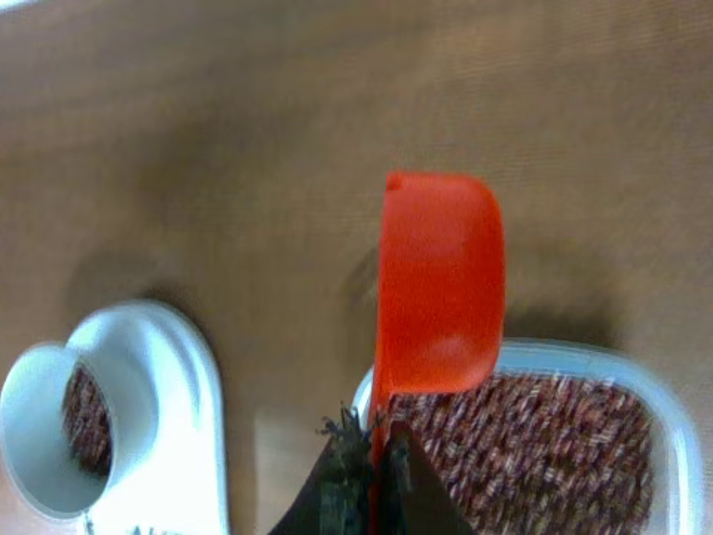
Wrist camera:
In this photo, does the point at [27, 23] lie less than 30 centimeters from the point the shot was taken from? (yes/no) No
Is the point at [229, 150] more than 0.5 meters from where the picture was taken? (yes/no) No
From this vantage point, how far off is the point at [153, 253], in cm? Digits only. 41.9
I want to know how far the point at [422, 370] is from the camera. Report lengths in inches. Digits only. 3.8
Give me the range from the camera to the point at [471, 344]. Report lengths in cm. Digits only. 9.8
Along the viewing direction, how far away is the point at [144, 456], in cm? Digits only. 35.3
